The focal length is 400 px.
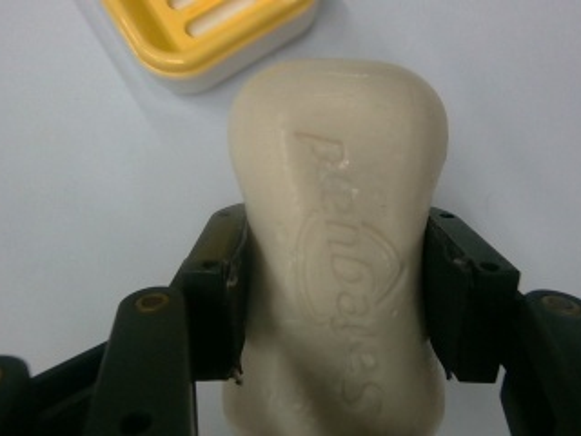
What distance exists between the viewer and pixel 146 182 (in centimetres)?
19.9

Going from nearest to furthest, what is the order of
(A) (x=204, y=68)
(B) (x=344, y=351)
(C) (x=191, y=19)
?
(B) (x=344, y=351) < (A) (x=204, y=68) < (C) (x=191, y=19)

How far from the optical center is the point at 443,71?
0.208 metres

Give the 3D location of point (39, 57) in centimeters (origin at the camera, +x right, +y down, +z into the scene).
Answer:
(-13.0, -8.3, 20.4)

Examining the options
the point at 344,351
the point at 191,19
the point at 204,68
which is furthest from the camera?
the point at 191,19

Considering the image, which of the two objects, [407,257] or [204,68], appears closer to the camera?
[407,257]

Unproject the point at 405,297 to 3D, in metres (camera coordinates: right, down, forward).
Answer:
(0.021, 0.014, 0.072)

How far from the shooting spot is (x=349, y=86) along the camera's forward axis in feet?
0.234

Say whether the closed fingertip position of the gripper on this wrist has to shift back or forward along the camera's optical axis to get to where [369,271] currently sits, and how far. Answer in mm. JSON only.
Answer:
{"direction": "back", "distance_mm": 43}

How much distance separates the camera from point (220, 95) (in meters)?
0.203

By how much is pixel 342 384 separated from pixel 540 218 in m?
0.181

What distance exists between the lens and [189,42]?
0.181 m

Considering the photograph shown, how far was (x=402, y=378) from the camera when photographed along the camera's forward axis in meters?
0.070

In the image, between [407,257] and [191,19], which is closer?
[407,257]

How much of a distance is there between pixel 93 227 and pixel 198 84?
8.8 centimetres

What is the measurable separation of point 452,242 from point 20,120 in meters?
0.218

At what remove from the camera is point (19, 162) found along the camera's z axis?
7.82 inches

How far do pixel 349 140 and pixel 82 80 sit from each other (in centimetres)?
18.7

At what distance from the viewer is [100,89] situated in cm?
20.3

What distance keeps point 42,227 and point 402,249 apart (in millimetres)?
190

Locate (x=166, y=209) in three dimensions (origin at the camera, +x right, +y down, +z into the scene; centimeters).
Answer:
(-6.2, -0.4, 19.8)

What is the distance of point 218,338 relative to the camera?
0.221 feet

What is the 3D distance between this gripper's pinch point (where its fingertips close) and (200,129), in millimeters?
117

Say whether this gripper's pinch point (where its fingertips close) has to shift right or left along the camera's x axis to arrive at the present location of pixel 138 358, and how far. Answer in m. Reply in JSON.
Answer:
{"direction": "left", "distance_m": 0.029}

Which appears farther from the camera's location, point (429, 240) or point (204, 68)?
point (204, 68)

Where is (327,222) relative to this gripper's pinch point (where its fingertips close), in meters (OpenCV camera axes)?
(-0.003, -0.006, -0.044)

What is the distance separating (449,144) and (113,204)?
17.4 centimetres
